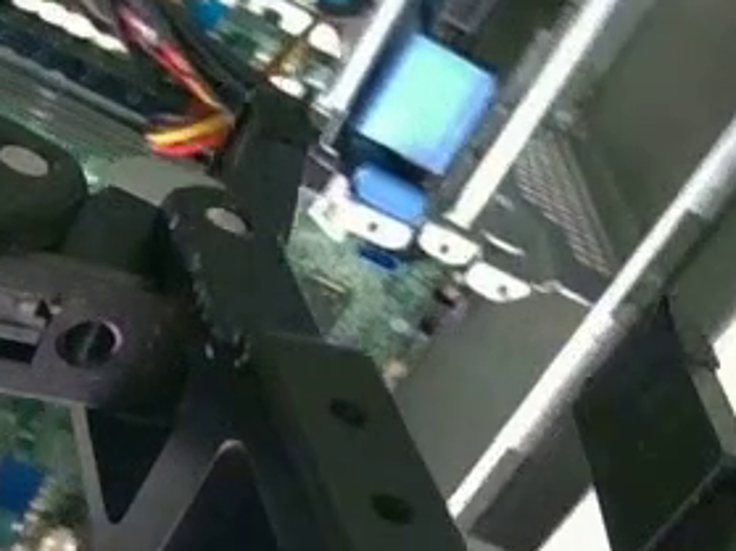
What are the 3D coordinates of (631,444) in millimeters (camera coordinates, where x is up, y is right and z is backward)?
(-22, 34, -134)

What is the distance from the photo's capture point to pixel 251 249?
108 mm

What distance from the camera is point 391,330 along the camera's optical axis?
0.42m

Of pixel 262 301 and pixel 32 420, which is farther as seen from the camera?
pixel 32 420

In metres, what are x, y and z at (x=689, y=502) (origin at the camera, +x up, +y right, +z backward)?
(-0.026, 0.037, -0.118)

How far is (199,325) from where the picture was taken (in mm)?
97

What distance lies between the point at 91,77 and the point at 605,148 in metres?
0.18

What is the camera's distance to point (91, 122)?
0.38 meters

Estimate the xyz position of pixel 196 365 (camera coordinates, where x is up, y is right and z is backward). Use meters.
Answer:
(-0.008, -0.016, -0.096)

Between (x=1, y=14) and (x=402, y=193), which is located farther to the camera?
(x=1, y=14)

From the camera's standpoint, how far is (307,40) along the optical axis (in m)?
0.32

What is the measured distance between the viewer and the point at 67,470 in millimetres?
463

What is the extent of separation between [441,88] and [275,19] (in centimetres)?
11.2

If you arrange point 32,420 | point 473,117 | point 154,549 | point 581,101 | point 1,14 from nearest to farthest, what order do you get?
point 154,549, point 473,117, point 1,14, point 581,101, point 32,420

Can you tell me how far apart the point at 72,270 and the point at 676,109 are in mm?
249

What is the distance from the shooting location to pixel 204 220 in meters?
0.11

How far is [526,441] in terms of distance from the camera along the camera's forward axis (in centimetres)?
26.5

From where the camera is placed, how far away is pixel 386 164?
9.63 inches

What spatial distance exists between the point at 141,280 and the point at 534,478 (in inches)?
7.15

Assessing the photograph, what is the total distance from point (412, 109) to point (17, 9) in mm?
186

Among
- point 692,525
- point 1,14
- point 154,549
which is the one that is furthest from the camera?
point 1,14

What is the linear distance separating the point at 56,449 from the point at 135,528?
1.245 ft

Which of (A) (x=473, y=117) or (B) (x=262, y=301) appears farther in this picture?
(A) (x=473, y=117)
